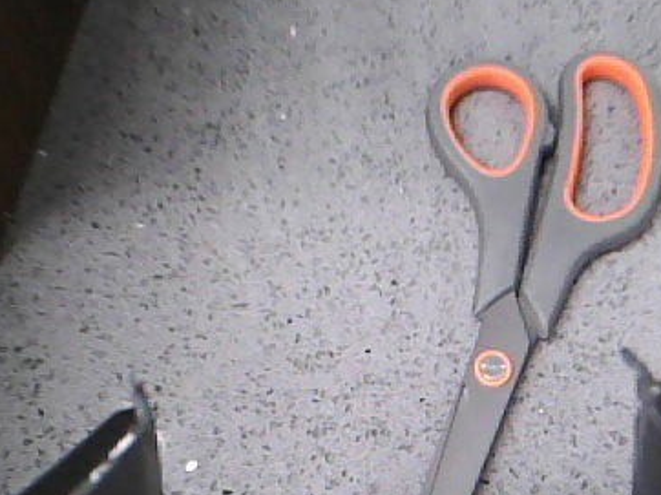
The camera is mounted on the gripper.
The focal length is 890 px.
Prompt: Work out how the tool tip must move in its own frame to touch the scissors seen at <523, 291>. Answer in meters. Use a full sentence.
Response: Using the gripper's own axes, the move from the fingertips to the scissors seen at <523, 291> is 0.038 meters right, 0.040 meters down and 0.139 meters forward.

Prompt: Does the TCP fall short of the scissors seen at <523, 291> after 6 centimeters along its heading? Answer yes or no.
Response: Yes

